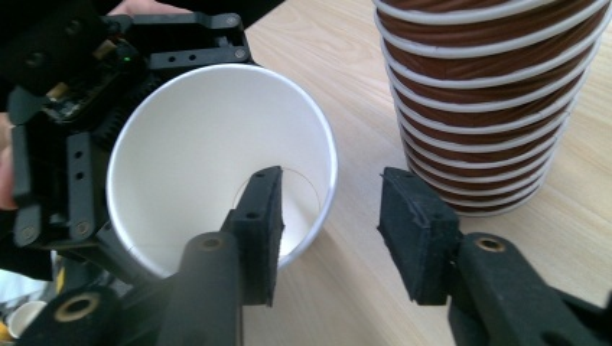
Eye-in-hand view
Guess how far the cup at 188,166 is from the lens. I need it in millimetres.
146 millimetres
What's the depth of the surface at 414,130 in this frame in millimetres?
169 millimetres
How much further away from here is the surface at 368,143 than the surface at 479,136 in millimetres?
128 millimetres
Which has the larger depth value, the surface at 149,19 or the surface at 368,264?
the surface at 368,264
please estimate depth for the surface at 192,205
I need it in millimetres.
147 millimetres
